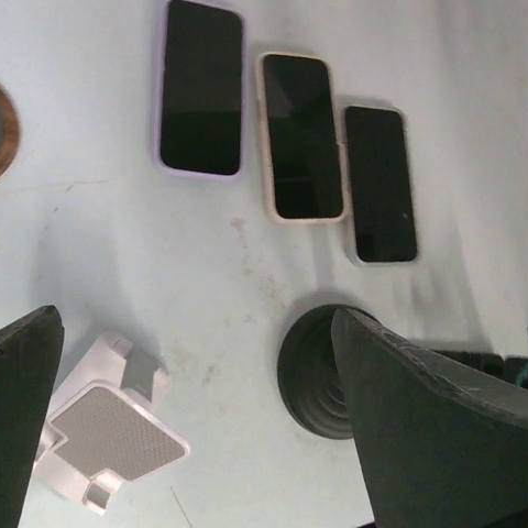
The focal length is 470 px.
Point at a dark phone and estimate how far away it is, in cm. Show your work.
Position in the image: (201, 68)
Edges: (163, 86), (242, 90)
Size in the image = √((242 − 163)² + (90 − 86)²) = 79 px
Physical size ≈ 6.7 cm
Distance from the camera = focal length × physical size ÷ size in the image = 470 × 6.7 ÷ 79 = 39.9 cm
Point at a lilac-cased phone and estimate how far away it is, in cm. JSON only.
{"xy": [172, 171], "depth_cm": 37.2}
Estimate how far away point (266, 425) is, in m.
0.382
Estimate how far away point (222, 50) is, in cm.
39.5
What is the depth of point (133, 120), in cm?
37.6
